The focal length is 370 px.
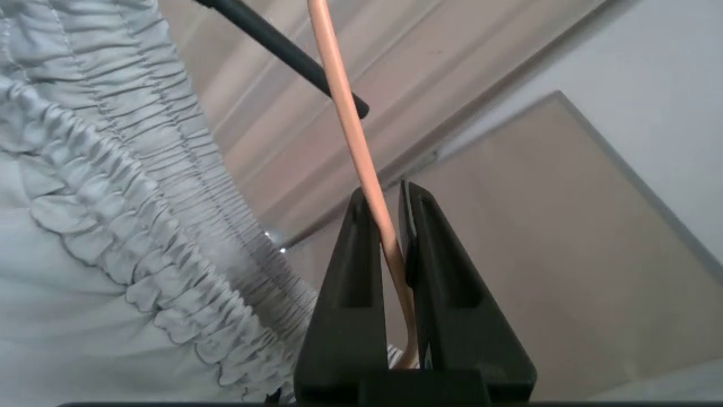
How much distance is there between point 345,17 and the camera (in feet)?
3.42

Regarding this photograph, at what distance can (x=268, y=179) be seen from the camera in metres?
1.49

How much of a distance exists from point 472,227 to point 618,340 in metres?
0.45

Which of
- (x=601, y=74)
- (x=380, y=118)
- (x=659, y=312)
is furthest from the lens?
(x=380, y=118)

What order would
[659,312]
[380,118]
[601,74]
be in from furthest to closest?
1. [380,118]
2. [601,74]
3. [659,312]

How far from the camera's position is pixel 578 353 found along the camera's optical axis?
0.81m

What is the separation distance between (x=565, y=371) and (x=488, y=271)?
0.30 metres

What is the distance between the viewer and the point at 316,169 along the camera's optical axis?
1.49m

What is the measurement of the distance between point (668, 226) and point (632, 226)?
66 millimetres

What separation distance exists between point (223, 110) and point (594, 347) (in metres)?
1.21

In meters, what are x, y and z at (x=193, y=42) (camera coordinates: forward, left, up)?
(1.004, 0.455, 0.454)

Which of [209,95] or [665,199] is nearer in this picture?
[665,199]

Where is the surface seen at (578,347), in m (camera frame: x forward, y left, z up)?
(0.813, -0.497, -0.318)

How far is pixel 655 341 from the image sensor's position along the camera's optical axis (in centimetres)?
73.4

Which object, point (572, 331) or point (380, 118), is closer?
point (572, 331)

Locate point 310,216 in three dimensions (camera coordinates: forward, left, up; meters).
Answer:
(1.730, 0.227, -0.050)

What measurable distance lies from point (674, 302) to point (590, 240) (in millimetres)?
202

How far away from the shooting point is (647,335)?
29.39 inches

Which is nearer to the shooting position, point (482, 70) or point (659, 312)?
point (659, 312)

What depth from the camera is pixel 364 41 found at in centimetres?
111.5

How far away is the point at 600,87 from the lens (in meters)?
1.01

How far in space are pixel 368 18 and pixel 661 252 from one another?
0.95 m

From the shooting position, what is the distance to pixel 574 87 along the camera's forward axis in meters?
1.06
